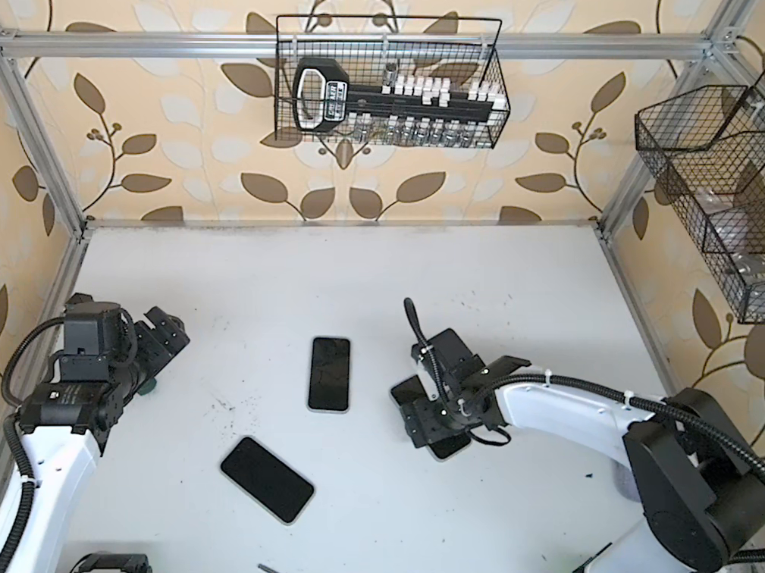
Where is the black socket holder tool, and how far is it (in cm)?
(409, 110), 84.6 cm
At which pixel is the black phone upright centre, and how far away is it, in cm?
(329, 371), 98.7 cm
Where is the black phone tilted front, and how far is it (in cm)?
(272, 482), 86.9 cm
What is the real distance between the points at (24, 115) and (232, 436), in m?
0.696
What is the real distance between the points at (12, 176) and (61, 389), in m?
0.644
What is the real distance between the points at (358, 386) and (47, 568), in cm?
60.7
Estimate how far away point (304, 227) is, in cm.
125.3
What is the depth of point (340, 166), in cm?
115.0
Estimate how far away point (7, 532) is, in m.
0.449
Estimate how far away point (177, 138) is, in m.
1.095
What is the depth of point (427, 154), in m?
1.124
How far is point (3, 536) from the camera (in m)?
0.445
